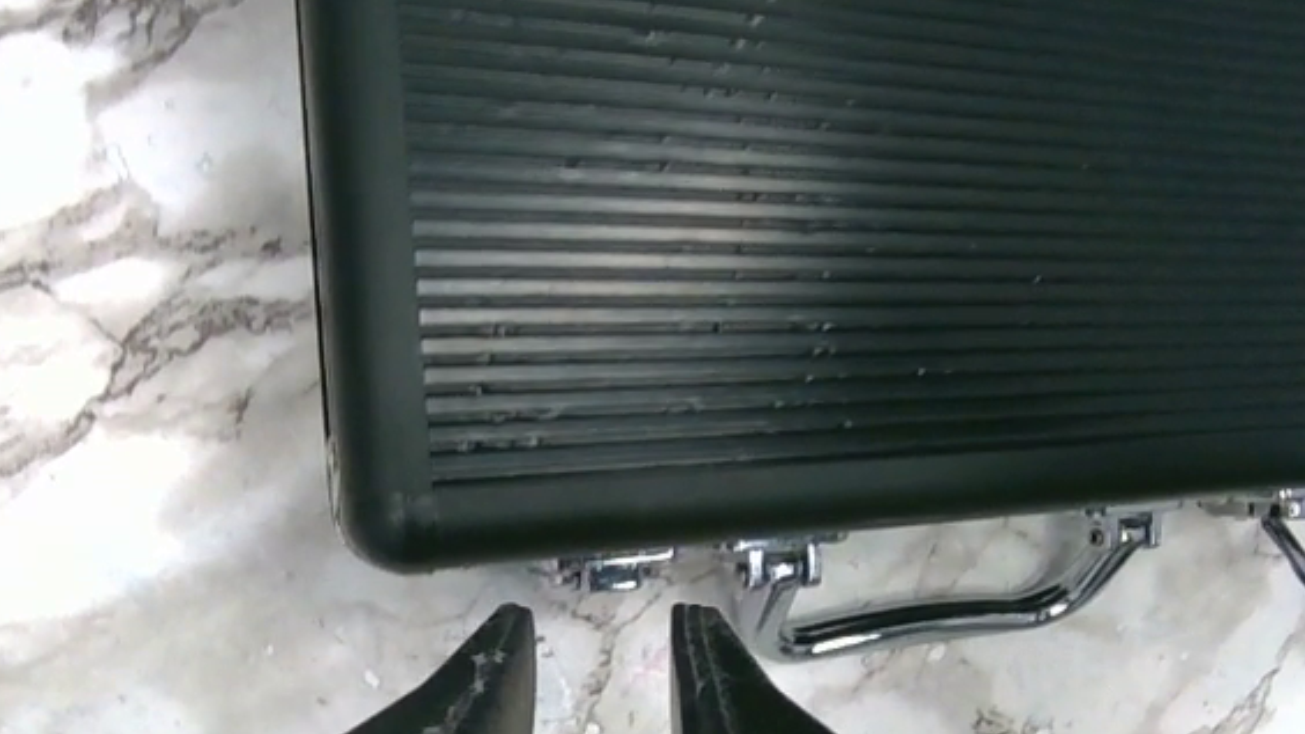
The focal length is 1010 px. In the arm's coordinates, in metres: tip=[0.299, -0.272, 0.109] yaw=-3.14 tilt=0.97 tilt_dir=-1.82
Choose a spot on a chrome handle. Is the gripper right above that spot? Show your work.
Chrome handle: pixel (780, 568)
Where the gripper would land: (487, 599)
Error right in the picture ≈ 0.061 m
Error up in the picture ≈ 0.007 m
Picture right, in the arm's axes = (cos(yaw), sin(yaw)) = (cos(-3.14), sin(-3.14)) = (-1.000, -0.002)
Picture up, in the arm's axes = (-sin(yaw), cos(yaw)) = (0.002, -1.000)
Move = error right × picture right + error up × picture up = 0.061 × (-1.000, -0.002) + 0.007 × (0.002, -1.000) = (-0.061, -0.007) m
Target = tip + move = (0.299, -0.272) + (-0.061, -0.007) = (0.238, -0.279) m
Distance to move = √((-0.061)² + (-0.007)²) = 0.061 m
Lined up (within 0.02 m)? 0.061 ≥ 0.02, so no
